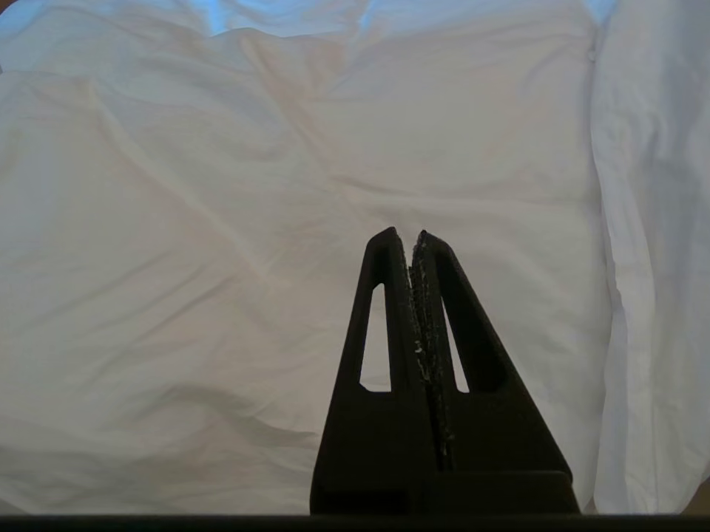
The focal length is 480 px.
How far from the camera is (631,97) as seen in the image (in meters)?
0.426

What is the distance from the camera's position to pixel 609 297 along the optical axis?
37.5 centimetres

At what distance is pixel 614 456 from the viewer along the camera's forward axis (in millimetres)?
294

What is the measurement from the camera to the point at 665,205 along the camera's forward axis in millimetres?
365

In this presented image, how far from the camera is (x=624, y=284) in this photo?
368 millimetres

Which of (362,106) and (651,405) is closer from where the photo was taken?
(651,405)

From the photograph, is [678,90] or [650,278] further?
[678,90]

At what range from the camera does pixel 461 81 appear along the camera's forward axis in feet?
1.564

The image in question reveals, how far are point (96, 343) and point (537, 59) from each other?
0.497 m

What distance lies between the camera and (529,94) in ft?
1.496

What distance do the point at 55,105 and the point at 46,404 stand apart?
31.2 cm

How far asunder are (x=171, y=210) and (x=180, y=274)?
74 millimetres

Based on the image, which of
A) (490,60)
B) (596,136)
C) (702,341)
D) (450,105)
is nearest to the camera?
(702,341)

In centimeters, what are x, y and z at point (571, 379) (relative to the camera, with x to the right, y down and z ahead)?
(17.2, 9.0, 37.0)

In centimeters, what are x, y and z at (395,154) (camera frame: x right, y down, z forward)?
(3.7, -10.2, 43.2)

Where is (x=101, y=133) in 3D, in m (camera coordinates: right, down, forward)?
(-0.249, -0.131, 0.476)

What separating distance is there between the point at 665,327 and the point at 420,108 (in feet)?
0.934

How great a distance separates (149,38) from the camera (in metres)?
0.523

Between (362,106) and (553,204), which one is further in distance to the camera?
(362,106)

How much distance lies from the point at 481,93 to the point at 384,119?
0.103 m

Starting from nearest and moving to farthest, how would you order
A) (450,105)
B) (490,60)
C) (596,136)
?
(596,136) < (450,105) < (490,60)

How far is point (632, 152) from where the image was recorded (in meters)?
0.394

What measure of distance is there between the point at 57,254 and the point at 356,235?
28.5cm
